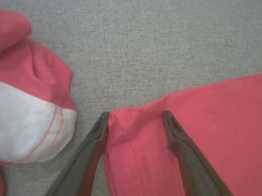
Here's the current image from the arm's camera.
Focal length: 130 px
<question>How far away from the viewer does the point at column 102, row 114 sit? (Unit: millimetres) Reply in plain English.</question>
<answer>Relative to the camera, the point at column 102, row 114 sits at a depth of 97 millimetres.</answer>
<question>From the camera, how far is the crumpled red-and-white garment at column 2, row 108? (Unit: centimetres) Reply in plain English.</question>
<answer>The crumpled red-and-white garment at column 2, row 108 is at a depth of 7 centimetres.</answer>
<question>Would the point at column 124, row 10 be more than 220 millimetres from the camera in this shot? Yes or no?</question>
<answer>No.</answer>
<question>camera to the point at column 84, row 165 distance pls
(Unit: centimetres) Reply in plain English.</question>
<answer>The point at column 84, row 165 appears at a camera distance of 6 centimetres.</answer>
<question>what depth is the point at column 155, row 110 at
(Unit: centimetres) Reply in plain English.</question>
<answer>Measured from the camera, the point at column 155, row 110 is 10 centimetres away.</answer>
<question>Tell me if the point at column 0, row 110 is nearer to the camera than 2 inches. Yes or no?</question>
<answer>No.</answer>
